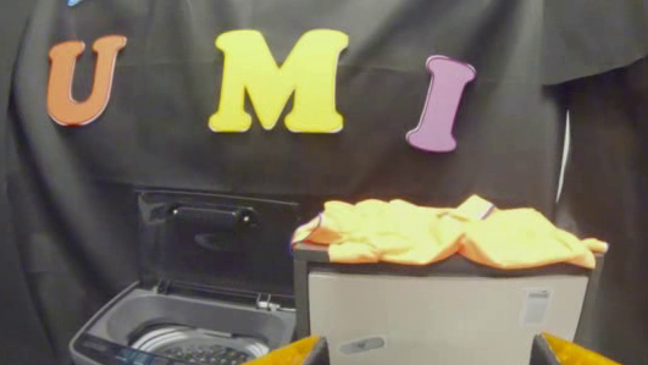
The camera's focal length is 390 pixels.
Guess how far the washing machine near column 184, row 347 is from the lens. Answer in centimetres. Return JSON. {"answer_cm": 68.1}
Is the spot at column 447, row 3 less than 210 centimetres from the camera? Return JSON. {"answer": true}
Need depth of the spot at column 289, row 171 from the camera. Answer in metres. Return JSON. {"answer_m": 1.048}
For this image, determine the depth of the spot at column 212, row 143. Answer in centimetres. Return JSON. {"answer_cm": 105.9}
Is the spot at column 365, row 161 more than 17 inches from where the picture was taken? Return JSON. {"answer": true}
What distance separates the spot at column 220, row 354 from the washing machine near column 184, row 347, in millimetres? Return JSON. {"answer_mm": 82}
